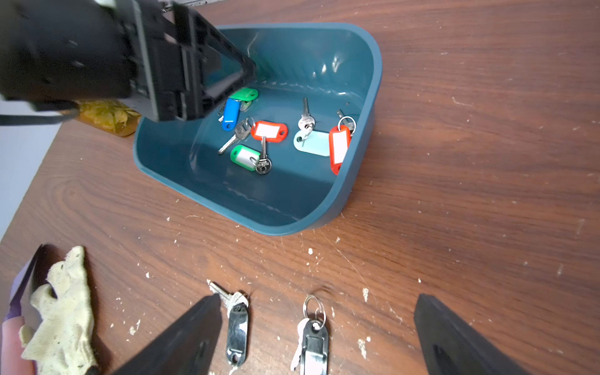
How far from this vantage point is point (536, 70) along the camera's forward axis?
16.8 cm

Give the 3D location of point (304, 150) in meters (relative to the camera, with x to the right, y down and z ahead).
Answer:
(0.006, -0.038, 0.229)

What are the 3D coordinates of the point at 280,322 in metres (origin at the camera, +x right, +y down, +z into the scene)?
(-0.017, 0.114, 0.191)

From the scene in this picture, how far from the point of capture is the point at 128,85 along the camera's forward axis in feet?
0.499

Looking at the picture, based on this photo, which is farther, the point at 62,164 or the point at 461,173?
the point at 62,164

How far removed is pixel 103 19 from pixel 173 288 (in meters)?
0.237

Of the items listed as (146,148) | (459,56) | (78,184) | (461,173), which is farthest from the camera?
(78,184)

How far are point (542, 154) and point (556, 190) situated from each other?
2.7cm

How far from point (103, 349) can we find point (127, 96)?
0.293m

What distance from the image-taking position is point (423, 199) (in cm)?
17.4

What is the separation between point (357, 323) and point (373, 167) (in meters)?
0.125

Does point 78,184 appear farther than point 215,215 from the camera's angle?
Yes

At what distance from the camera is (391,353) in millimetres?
153

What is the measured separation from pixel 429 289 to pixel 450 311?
0.293ft

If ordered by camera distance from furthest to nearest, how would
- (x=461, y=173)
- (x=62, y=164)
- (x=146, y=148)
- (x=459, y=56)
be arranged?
1. (x=62, y=164)
2. (x=146, y=148)
3. (x=459, y=56)
4. (x=461, y=173)

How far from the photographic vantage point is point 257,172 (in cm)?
24.7

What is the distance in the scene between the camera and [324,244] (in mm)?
196

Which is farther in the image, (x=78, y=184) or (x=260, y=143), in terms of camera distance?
(x=78, y=184)

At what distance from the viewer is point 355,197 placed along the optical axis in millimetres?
196

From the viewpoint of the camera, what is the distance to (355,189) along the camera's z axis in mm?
198

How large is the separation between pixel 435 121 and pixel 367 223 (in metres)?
0.107

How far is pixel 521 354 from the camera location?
0.127 meters

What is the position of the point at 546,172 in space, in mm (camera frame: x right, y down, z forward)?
(181, -10, 147)
